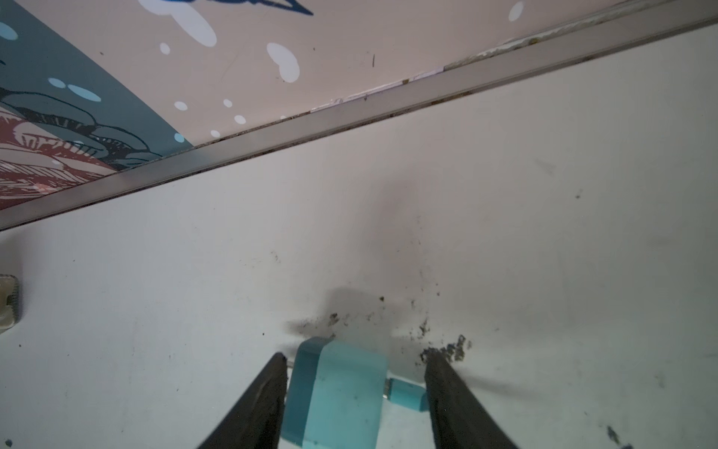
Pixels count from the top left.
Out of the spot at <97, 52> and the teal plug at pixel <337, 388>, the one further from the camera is the spot at <97, 52>.
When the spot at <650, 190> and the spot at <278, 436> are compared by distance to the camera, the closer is the spot at <278, 436>.
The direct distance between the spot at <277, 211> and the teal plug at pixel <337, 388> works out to 4.3 in.
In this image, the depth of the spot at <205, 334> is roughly 6.4 in.
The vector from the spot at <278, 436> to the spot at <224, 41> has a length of 7.9 in.
